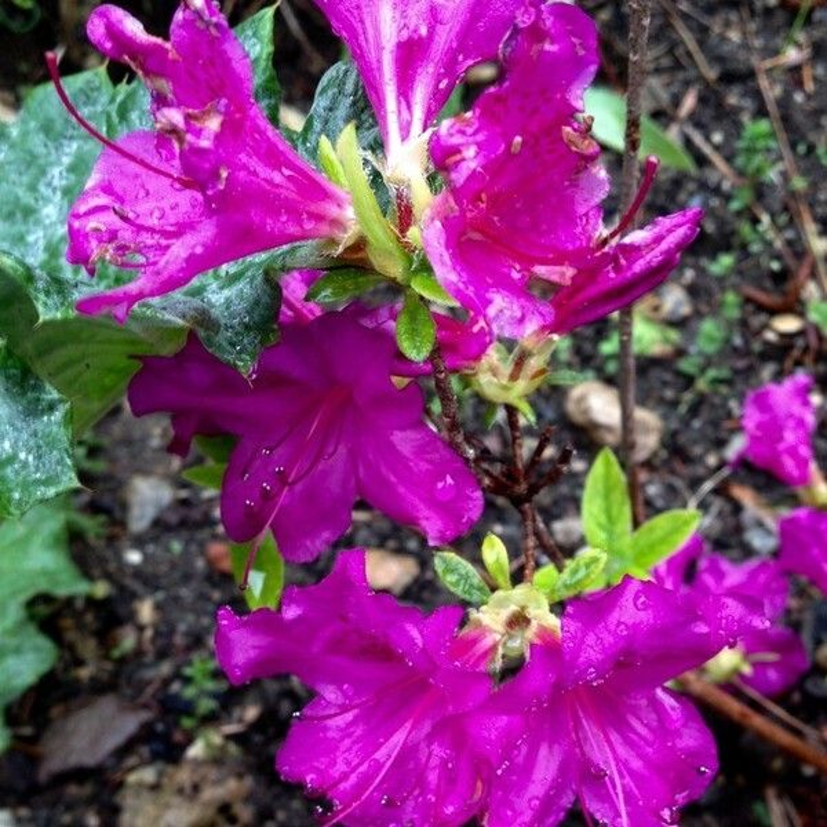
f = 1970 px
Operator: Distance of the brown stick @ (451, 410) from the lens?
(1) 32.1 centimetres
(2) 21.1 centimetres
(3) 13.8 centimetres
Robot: 1
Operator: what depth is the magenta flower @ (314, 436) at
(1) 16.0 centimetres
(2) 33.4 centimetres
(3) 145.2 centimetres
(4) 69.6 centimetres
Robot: 2
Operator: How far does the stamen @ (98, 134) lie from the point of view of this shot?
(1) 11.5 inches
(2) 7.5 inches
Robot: 1
